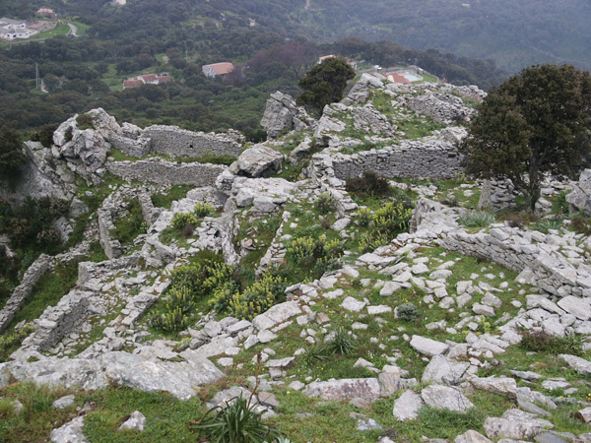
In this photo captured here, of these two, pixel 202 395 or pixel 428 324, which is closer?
pixel 202 395

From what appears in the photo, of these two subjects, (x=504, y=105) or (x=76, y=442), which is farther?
(x=504, y=105)

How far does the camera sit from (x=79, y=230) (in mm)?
24766

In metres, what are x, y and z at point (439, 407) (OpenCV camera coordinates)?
(2.17, 2.79, 5.70)

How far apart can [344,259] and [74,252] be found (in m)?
18.8

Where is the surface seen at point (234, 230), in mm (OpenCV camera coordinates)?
(-2467, 381, 15445)

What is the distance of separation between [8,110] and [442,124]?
6863 centimetres

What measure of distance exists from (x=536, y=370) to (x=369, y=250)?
6508 millimetres

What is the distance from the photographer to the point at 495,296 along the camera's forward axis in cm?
857

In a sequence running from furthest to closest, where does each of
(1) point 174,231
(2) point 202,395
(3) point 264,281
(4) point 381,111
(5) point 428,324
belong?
(4) point 381,111 > (1) point 174,231 > (3) point 264,281 > (5) point 428,324 > (2) point 202,395

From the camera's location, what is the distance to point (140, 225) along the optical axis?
23.7 metres

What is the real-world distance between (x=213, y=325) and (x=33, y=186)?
76.5 ft

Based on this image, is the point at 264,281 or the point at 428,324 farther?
the point at 264,281

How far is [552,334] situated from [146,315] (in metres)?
12.0

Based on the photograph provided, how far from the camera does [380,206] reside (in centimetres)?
1545

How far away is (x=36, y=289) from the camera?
21078 millimetres

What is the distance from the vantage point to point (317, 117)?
103ft

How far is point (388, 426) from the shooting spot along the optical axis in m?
5.50

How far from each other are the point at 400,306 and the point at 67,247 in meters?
23.1

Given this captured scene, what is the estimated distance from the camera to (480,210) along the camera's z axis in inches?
566

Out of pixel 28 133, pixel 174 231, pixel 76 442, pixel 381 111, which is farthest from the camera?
pixel 28 133

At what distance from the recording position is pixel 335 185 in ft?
54.9

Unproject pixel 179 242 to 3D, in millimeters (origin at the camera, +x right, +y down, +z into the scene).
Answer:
(-5026, 920, 16469)
